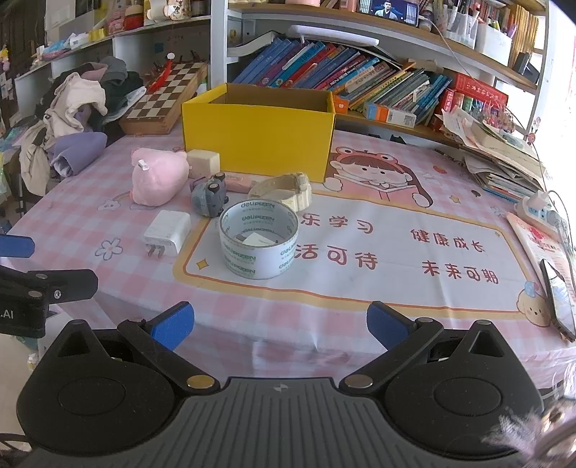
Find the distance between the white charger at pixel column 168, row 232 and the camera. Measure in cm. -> about 27.7 cm
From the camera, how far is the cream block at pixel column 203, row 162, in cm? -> about 39.0 cm
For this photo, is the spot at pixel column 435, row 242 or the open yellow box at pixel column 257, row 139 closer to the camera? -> the spot at pixel column 435, row 242
